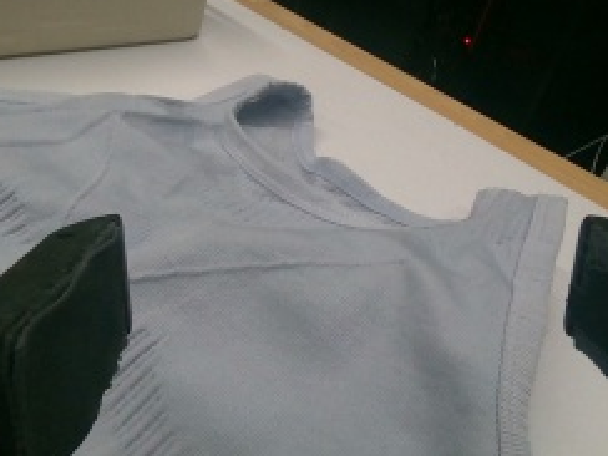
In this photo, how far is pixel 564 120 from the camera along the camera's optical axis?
162.7cm

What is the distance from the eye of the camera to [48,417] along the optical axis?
0.07 m

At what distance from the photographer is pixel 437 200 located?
1.075 ft

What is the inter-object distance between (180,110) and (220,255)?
0.10 m

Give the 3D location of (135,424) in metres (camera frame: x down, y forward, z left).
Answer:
(0.062, 0.172, 0.053)

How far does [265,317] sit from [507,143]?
0.34 meters

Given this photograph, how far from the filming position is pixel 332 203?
28.7 centimetres

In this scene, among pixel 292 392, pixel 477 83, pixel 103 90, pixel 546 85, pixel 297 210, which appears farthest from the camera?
pixel 477 83

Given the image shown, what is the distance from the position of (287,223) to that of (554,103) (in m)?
1.56

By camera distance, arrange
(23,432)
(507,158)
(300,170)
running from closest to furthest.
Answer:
(23,432) < (300,170) < (507,158)

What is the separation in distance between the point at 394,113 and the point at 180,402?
29.8 centimetres

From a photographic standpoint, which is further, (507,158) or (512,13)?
(512,13)

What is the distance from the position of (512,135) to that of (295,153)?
0.26 meters

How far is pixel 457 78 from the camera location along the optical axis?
2.06 meters

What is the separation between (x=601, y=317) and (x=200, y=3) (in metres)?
0.41

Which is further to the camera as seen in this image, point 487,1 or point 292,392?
point 487,1

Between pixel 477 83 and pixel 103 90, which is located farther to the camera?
pixel 477 83

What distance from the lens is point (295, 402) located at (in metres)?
0.19

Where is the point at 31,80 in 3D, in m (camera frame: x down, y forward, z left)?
(-0.091, 0.328, 0.168)

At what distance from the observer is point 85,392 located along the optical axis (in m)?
0.08

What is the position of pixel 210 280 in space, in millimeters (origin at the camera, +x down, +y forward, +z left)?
(21, 218, 37)

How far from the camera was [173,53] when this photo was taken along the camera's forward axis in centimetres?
40.8

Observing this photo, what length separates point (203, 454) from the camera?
0.17 m
